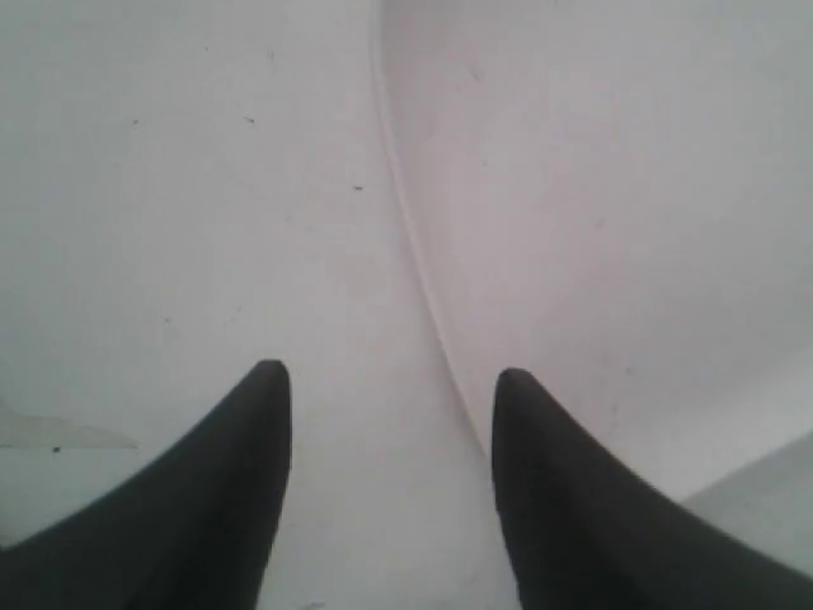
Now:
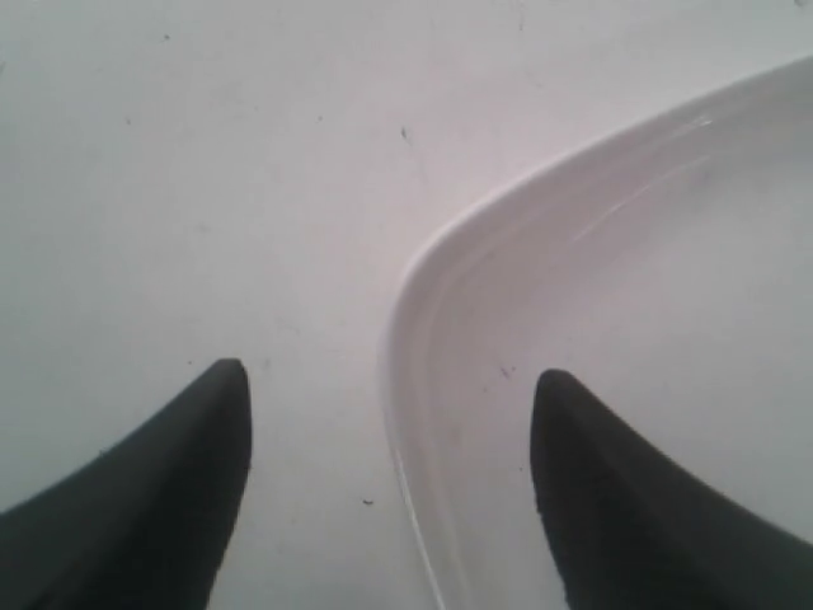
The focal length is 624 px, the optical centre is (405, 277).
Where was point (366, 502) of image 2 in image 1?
[353, 191]
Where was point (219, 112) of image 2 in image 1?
out of view
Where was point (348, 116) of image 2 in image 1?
out of view
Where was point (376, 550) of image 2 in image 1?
[361, 231]
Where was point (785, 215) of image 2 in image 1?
out of view
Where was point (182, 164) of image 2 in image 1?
out of view
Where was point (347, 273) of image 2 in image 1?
out of view
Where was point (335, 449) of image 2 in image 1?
[327, 145]
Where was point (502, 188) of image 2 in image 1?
out of view
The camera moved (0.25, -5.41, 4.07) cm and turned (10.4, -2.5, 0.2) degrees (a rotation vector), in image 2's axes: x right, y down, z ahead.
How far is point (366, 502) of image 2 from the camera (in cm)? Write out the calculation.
Same point in image 1: (353, 191)
Lens distortion: small
Without the rotation = (353, 191) rotated by (-10.4, 2.5, -0.2) degrees = (381, 305)
Disparity in y = 305 - 502 = -197 px
Pixels from centre = 305 - 277 = 28 px
Depth = (focal length · move down - pixels from centre · move ahead) / disparity = (624 · (-5.41) - 28 · 4.07) / (-197) = (-3375.84 - 113.96) / (-197) = -3489.8 / (-197) = 17.7 cm
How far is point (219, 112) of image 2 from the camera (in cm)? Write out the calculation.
Same point in image 1: out of view, so can't triangulate
Estimated depth ≈ 16.9 cm
